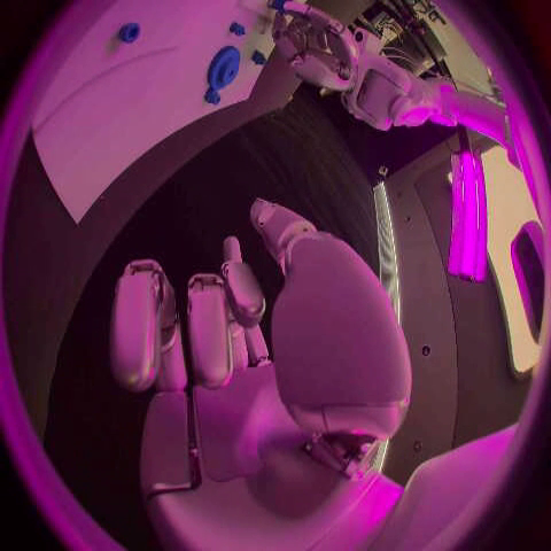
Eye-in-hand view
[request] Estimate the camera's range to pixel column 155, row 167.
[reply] The camera is 18.8 centimetres from pixel column 155, row 167.
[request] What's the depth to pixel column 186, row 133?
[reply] It's about 20.1 centimetres away.
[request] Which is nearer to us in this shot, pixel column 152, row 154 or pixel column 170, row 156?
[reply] Should be pixel column 152, row 154.
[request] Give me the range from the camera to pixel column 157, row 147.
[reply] It's about 16.2 centimetres away.
